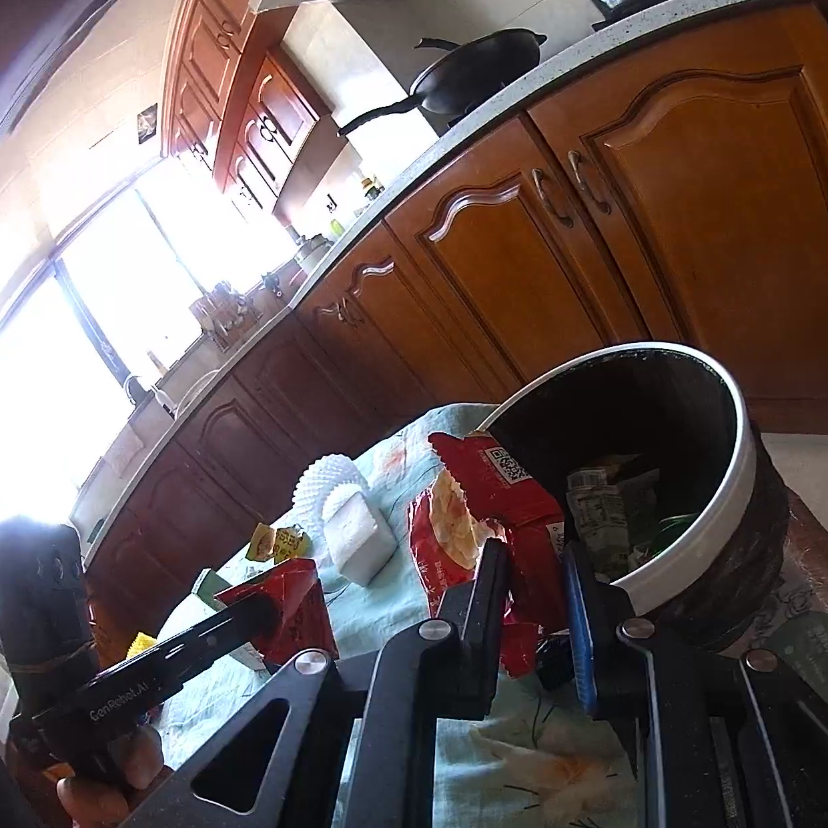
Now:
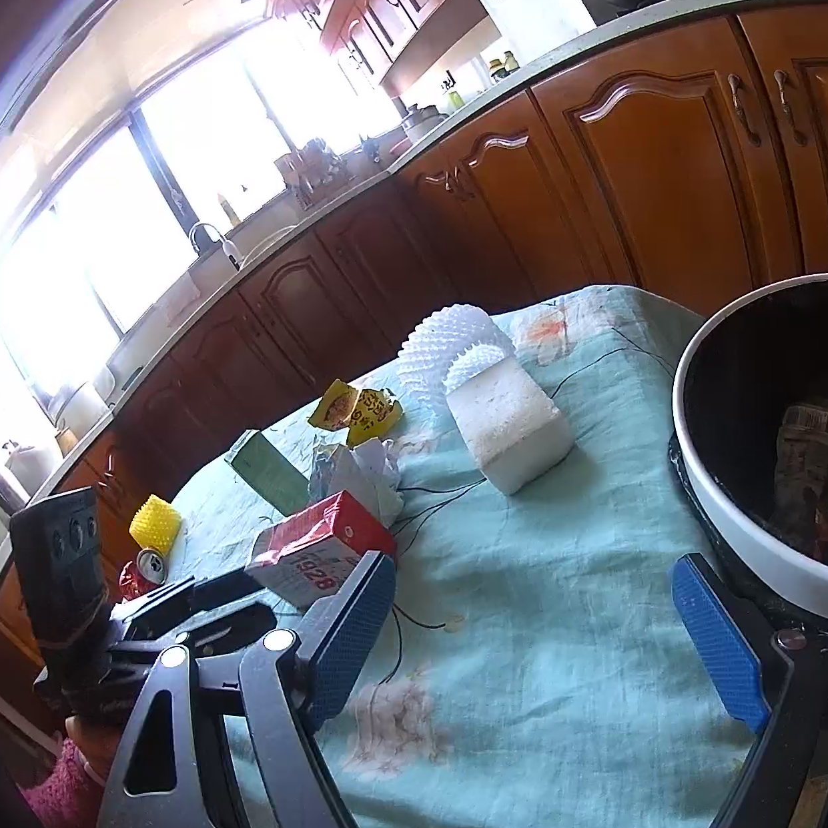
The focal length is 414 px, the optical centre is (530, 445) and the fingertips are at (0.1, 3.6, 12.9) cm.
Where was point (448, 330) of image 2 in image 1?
[319, 479]
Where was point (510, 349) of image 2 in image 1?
[362, 484]
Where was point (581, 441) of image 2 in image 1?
[402, 542]
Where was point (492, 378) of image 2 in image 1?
[347, 510]
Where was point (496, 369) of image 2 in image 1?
[349, 502]
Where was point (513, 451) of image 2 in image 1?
[355, 557]
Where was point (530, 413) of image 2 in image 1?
[362, 531]
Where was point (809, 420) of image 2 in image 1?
[592, 479]
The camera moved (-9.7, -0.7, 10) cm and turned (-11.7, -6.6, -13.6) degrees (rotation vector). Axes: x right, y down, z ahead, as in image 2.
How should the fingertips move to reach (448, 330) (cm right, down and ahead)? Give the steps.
Same point in image 1: (319, 479)
Lens distortion: too large to triangulate
Estimated depth ≈ 26.9 cm
Right of the camera ≈ -5.6 cm
Down from the camera ≈ -7.8 cm
From the fingertips = (right, down, depth) - fingertips = (-5.6, -7.8, 26.9) - (0.1, 3.6, 12.9) = (-5.7, -11.4, 14.0) cm
If I closed now, would that point be between the fingertips? no
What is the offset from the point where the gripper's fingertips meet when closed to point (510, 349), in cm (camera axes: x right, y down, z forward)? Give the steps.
Same point in image 1: (362, 484)
Lens distortion: too large to triangulate
Estimated depth ≈ 28.1 cm
Right of the camera = (x - centre x) × depth / focal length = (510 - 530) × 28.1 / 414 = -1.4 cm
Down from the camera = (y - centre y) × depth / focal length = (349 - 445) × 28.1 / 414 = -6.5 cm
From the fingertips = (right, down, depth) - fingertips = (-1.4, -6.5, 28.1) - (0.1, 3.6, 12.9) = (-1.5, -10.1, 15.2) cm
If I closed now, would that point be between the fingertips? no
